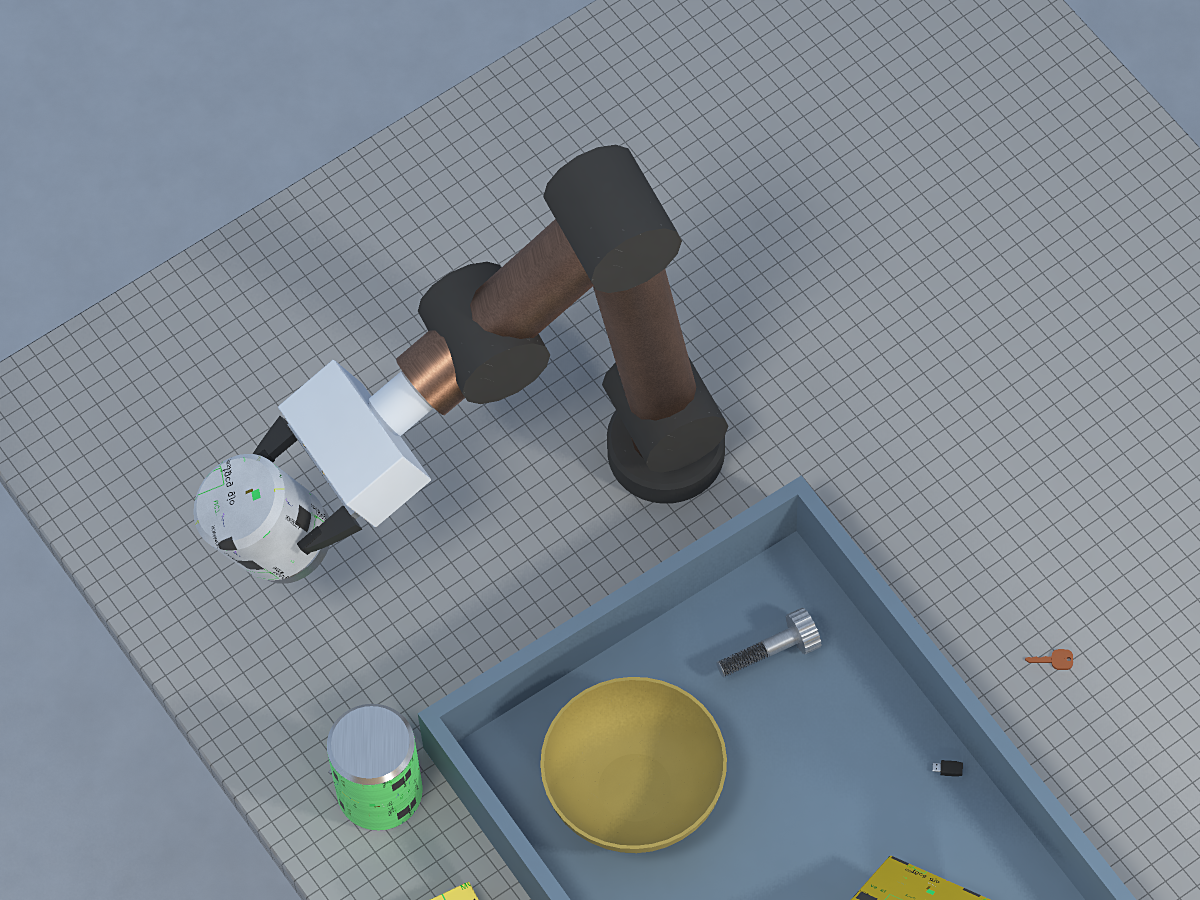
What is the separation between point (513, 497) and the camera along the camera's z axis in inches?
142.95

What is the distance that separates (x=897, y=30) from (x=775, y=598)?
1.999 feet

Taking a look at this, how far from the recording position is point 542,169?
3.788 meters

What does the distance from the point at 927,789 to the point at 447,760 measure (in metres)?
0.414

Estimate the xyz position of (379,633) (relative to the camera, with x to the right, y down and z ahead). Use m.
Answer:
(-0.194, 0.162, 3.573)

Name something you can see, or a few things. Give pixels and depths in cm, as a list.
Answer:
- plug (948, 768): 348.8 cm
- key (1055, 659): 354.0 cm

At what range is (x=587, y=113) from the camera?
381.5 cm

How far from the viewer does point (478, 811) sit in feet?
11.318

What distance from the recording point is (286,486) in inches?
131.75

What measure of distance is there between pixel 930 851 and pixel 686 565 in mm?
324

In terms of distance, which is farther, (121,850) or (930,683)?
(121,850)

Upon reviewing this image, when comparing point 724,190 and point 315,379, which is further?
point 724,190

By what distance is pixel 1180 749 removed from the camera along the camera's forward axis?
3502 millimetres

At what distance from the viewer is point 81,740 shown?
426.1 cm

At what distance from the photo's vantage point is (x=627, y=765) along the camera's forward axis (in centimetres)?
350.1

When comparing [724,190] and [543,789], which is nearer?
[543,789]

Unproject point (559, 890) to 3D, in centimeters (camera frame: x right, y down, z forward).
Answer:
(-3.4, 36.7, 337.7)

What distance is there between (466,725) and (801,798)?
295 millimetres
